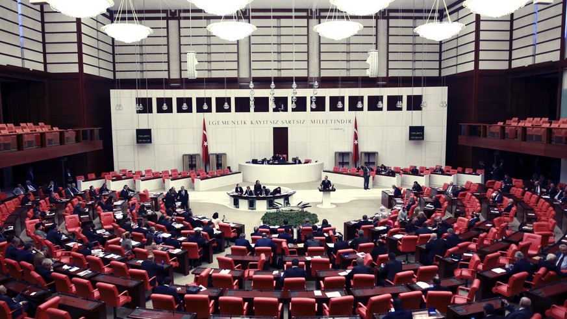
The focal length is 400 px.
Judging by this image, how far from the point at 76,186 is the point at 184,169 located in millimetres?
7013

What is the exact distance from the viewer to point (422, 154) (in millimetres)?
27078

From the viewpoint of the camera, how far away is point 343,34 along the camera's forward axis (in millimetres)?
9805

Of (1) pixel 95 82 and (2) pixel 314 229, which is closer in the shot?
(2) pixel 314 229

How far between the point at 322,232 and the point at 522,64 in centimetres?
1807

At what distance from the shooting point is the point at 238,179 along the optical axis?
24.9m

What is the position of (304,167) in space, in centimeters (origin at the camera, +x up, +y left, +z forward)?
(-48, -129, 2478)

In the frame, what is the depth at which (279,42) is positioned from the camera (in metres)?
27.9

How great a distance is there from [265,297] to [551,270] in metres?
5.69

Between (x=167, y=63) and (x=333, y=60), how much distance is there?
11539 millimetres

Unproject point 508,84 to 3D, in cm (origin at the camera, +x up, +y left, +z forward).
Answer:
(449, -1344, 2381)

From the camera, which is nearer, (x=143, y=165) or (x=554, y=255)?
(x=554, y=255)

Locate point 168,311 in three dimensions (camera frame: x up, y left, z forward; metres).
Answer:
(-2.51, 1.90, 6.60)

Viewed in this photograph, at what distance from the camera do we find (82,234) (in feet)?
39.2

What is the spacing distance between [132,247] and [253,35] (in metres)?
20.3

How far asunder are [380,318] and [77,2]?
26.5 ft

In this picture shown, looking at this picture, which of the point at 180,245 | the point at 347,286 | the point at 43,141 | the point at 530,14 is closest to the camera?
the point at 347,286

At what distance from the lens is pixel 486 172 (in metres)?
23.6

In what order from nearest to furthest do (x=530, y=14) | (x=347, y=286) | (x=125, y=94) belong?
(x=347, y=286) < (x=530, y=14) < (x=125, y=94)

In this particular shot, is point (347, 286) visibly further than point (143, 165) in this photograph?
No

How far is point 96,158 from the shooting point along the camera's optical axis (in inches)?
980

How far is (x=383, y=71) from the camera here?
2806 centimetres

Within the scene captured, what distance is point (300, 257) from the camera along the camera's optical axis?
9688 millimetres
